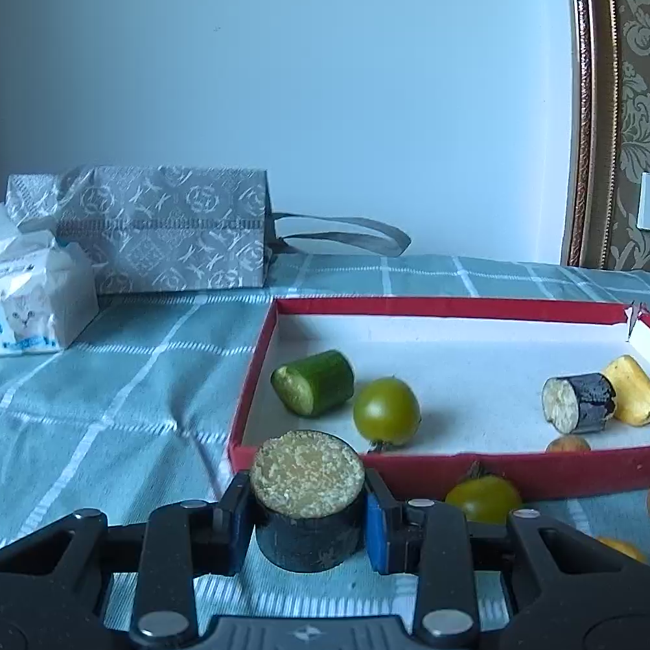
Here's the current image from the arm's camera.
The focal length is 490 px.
- With the grey patterned bag near [151, 230] as the reference, is the green tomato near [385, 405] to its left or right in the image?
- right
- How should the red-rimmed white tray near [475, 361] be displaced, using the camera's left/right, up/down and forward/back directions, so that it sits where the green tomato near [385, 405] is? (Unit: mm)
- 82 mm left; 23 mm down; 93 mm back
- The tissue pack near [11, 291] is fixed in place; which horizontal direction should the grey patterned bag near [151, 230] be shifted to reach it?
- left
- Is the green tomato near [385, 405] narrow enough to fit between fingers with a 20 mm opening? Return a boolean.
- false
- Should the tissue pack near [11, 291] go down or up in the frame in order to reach the green tomato near [385, 405]?
- down
- From where the camera sits, is the green tomato near [385, 405] closer or farther than the grey patterned bag near [151, 230]?
- closer
